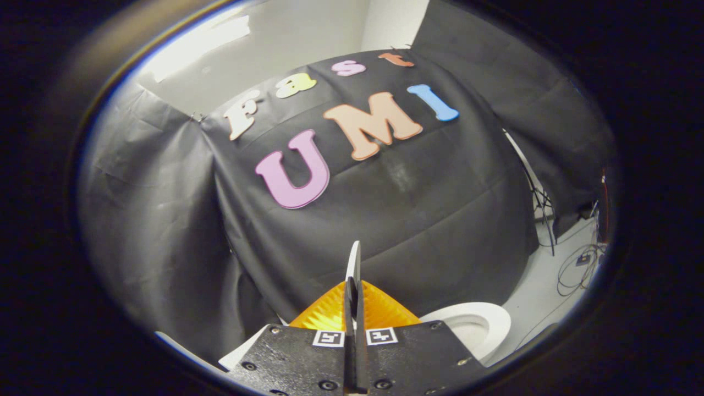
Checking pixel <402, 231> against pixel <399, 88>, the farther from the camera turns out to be pixel <399, 88>.
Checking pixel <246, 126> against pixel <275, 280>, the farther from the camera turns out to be pixel <246, 126>.
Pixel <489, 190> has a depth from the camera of 56.5 cm.
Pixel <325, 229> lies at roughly 58.5 cm from the camera.
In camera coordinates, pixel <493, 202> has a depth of 55.4 cm.
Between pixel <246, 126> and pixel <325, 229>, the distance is 84.8 cm.
